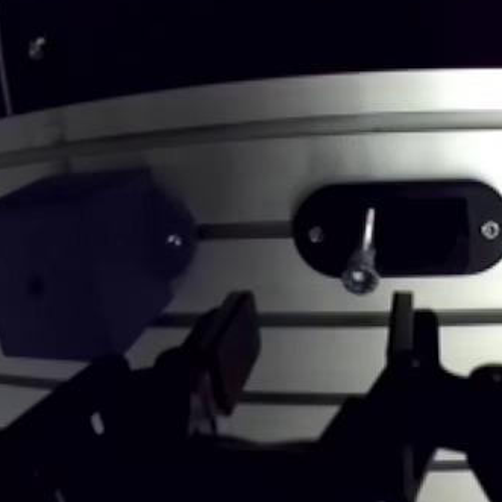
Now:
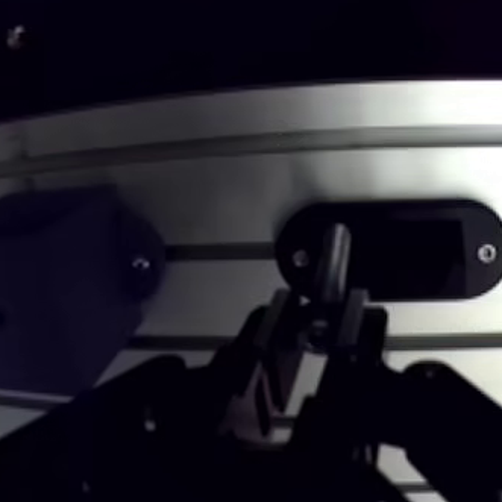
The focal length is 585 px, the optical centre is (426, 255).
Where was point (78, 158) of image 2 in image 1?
[111, 144]
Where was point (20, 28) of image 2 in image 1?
[41, 39]
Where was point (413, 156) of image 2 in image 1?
[421, 140]
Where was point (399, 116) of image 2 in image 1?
[409, 102]
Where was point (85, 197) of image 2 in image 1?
[119, 177]
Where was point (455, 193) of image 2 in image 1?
[461, 174]
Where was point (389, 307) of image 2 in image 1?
[401, 282]
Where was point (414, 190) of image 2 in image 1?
[425, 171]
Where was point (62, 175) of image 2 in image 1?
[97, 159]
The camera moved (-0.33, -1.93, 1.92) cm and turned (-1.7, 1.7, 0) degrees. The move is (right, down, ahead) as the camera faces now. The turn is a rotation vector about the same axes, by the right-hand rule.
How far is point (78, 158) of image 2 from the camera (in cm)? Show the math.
In image 1: (111, 144)
Lens distortion: too large to triangulate
Depth ≈ 24.9 cm
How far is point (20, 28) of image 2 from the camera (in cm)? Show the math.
In image 1: (41, 39)
Lens distortion: too large to triangulate
Depth ≈ 107.6 cm
